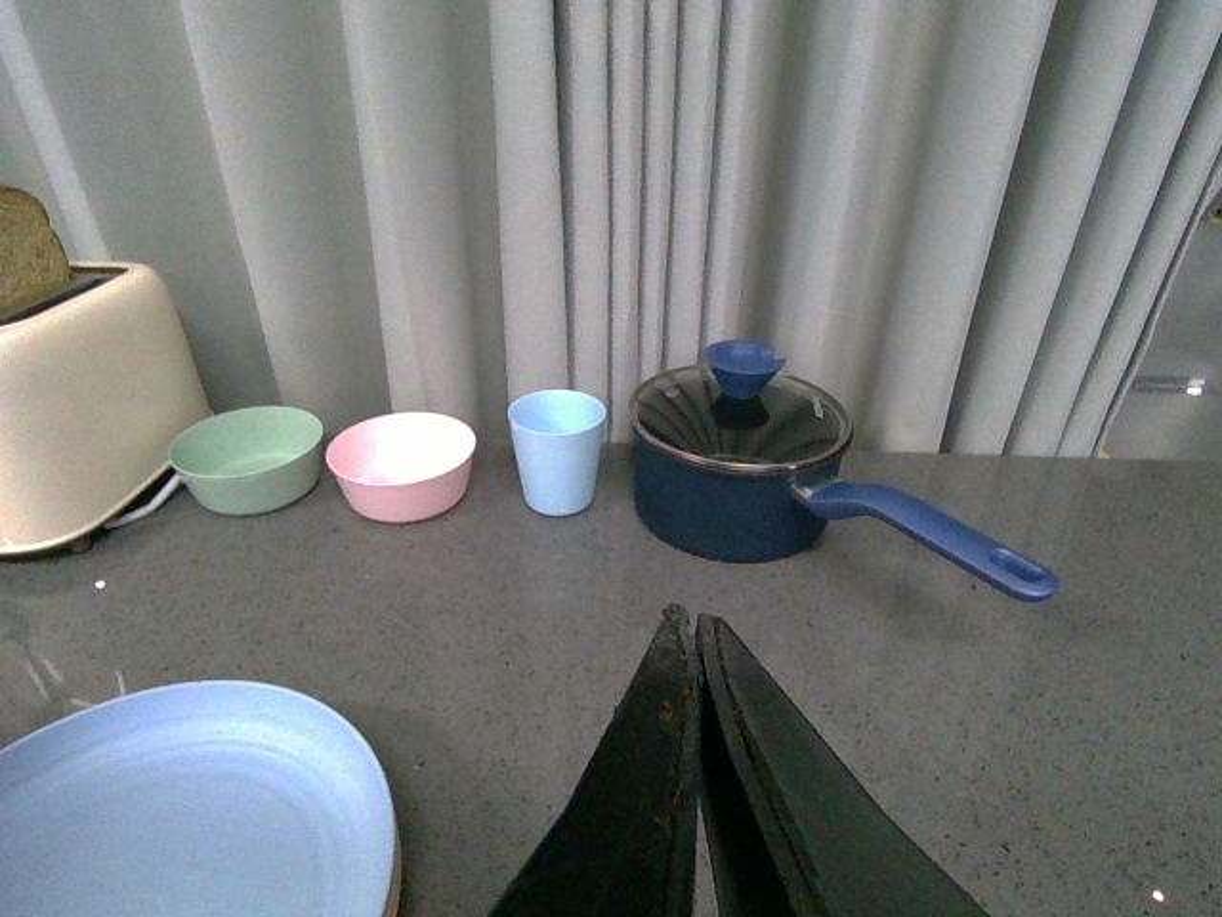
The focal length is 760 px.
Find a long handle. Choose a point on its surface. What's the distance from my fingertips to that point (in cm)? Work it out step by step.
Where the fingertips would meet: pixel (671, 638), depth ≈ 10.0 cm
Long handle: pixel (946, 537), depth ≈ 43.7 cm
Forward = object depth − fingertip depth = 43.7 − 10.0 = 33.7 cm
Right of the fingertips ≈ 18.5 cm
Down from the fingertips ≈ 1.8 cm
Distance = √(forward² + right² + down²) = √(33.7² + 18.5² + 1.8²) = 38.5 cm
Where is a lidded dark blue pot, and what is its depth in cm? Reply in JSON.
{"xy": [741, 465], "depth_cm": 51.2}
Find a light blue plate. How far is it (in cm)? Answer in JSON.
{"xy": [182, 803], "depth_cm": 36.4}
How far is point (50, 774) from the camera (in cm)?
36.4
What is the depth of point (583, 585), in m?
0.532
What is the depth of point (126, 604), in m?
0.508
